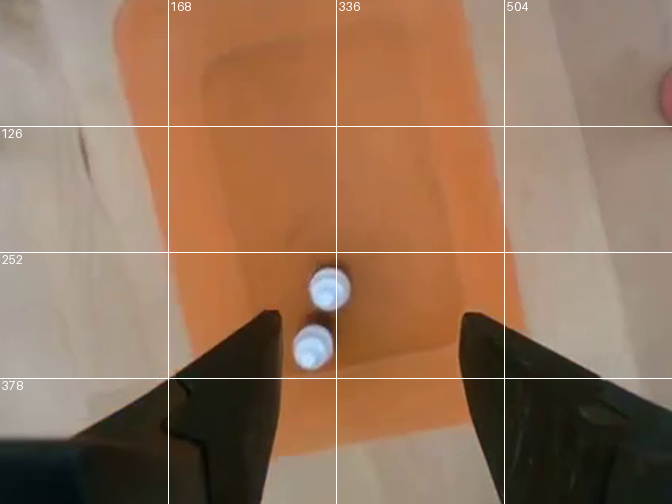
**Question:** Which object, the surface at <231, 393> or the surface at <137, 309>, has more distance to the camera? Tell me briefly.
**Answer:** The surface at <137, 309> is farther.

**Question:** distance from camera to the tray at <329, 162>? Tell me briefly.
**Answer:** Close to 10.0 inches.

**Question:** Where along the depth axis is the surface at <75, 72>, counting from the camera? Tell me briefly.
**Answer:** 10.1 inches from the camera.

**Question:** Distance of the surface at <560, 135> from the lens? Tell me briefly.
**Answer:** Roughly 9.7 inches from the viewpoint.

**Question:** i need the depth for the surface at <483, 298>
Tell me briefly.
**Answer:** I'd estimate 10.0 inches.

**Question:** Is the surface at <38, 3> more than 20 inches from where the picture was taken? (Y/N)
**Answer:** N

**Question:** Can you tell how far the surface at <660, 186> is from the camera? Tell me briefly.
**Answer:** The surface at <660, 186> sits about 9.7 inches away.

